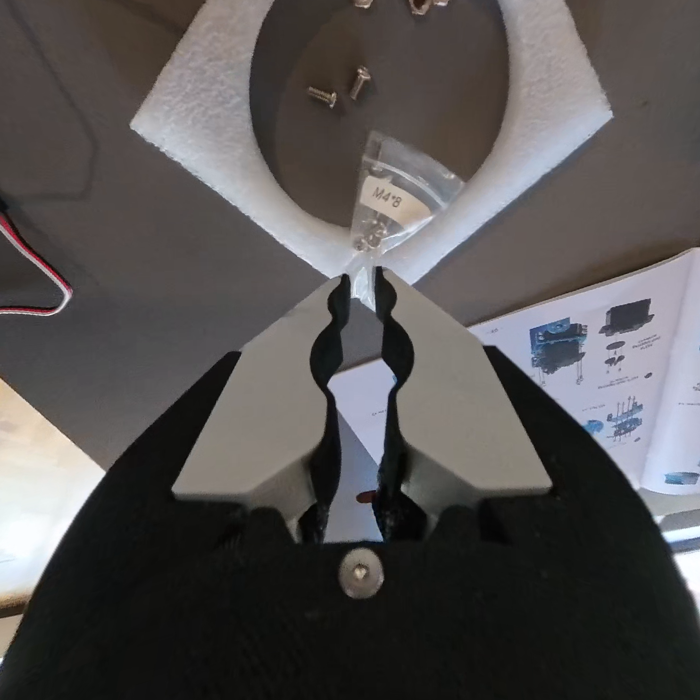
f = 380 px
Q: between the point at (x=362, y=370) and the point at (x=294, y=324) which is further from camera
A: the point at (x=362, y=370)
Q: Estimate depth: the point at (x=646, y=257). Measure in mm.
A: 183 mm
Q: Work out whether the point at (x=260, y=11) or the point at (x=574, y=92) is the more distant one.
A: the point at (x=574, y=92)
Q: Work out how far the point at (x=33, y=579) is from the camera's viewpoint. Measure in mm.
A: 2926 mm
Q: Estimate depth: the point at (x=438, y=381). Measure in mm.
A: 86 mm
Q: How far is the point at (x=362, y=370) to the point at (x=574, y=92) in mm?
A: 159 mm
